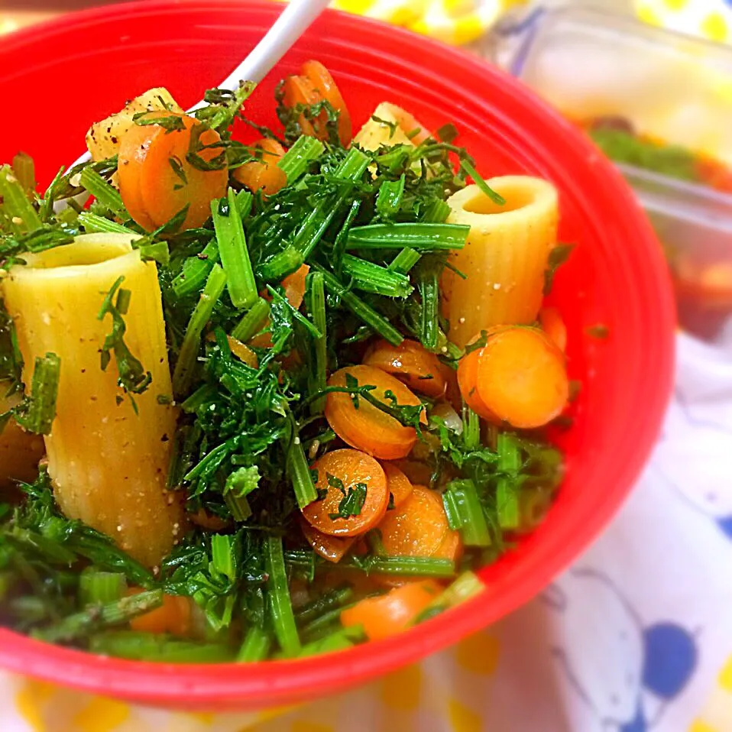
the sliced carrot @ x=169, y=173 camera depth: 17.1 cm.
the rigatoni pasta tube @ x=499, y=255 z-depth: 17.5 cm.
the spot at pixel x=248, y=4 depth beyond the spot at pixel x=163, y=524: 3.7 cm.
